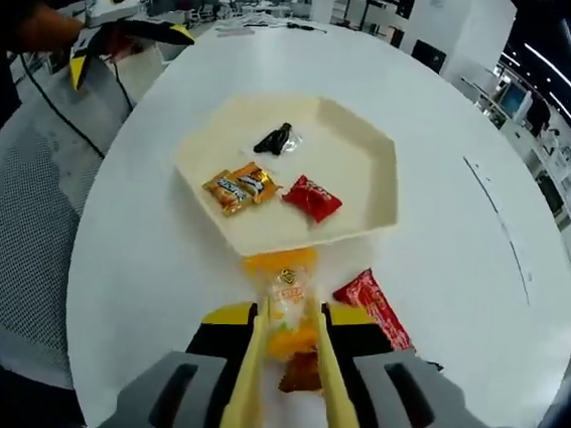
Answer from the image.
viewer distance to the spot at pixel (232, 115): 22 centimetres.
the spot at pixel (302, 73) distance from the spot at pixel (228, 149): 29 centimetres.
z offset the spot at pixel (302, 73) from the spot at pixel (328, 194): 19 centimetres.
